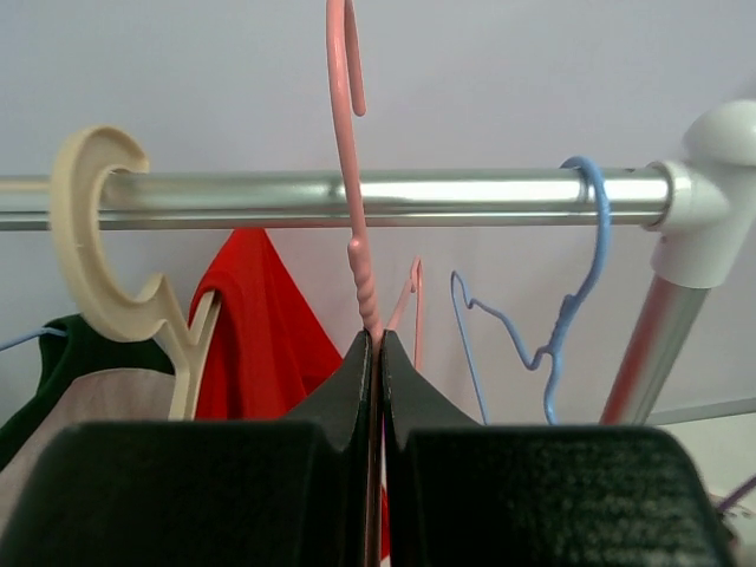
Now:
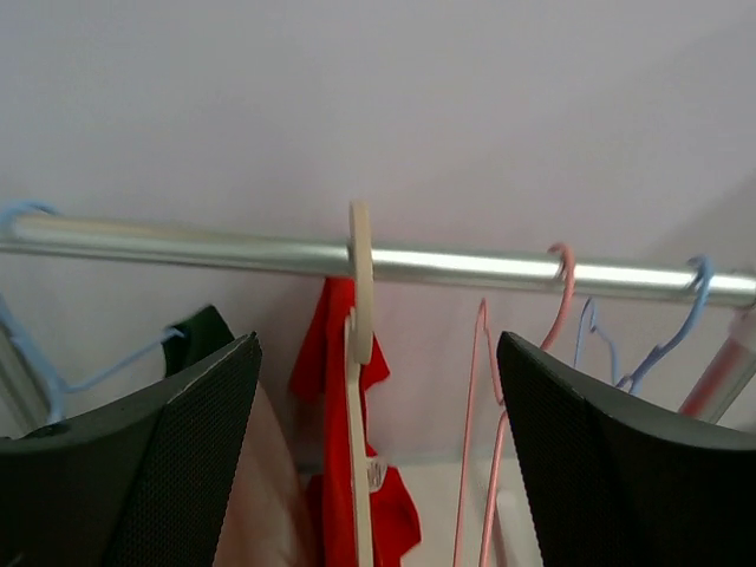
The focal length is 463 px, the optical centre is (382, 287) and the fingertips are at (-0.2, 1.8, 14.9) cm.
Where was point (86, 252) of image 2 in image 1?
out of view
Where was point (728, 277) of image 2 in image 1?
[626, 178]
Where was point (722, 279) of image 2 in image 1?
[620, 183]
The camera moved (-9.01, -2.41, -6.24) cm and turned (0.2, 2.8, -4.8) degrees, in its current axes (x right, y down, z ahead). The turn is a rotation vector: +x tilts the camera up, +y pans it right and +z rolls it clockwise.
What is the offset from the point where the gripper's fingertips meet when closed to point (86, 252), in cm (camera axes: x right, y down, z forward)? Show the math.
In image 1: out of view, so can't triangulate
Estimated depth ≈ 20.5 cm
Right of the camera = (x − centre x) × depth ÷ focal length = (86 − 382) × 20.5 ÷ 463 = -13.1 cm
Down from the camera = (y − centre y) × depth ÷ focal length = (252 − 287) × 20.5 ÷ 463 = -1.5 cm
From the fingertips = (right, down, depth) − fingertips = (-13.1, -1.5, 20.5) − (-0.2, 1.8, 14.9) = (-12.9, -3.3, 5.6) cm
Is that point where the fingertips would close? no
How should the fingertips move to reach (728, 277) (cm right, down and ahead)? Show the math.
In image 1: (626, 178)
Lens distortion: small
With the camera's turn undone = (626, 178) rotated by (-0.2, -2.8, 4.8) degrees = (606, 202)
Parallax in x = 606 − 728 = -122 px
Pixels from centre = 606 − 382 = 224 px
Depth = (focal length × move right − pixels from centre × move ahead) ÷ parallax = (463 × (-9.01) − 224 × (-6.24)) ÷ (-122) = (-4171.63 − (-1397.76)) ÷ (-122) = -2773.87 ÷ (-122) = 22.7 cm
Right of the camera ≈ 17.2 cm
Down from the camera ≈ -0.5 cm
From the fingertips = (right, down, depth) − fingertips = (17.2, -0.5, 22.7) − (-0.2, 1.8, 14.9) = (17.4, -2.3, 7.8) cm
Is that point where the fingertips would close? no
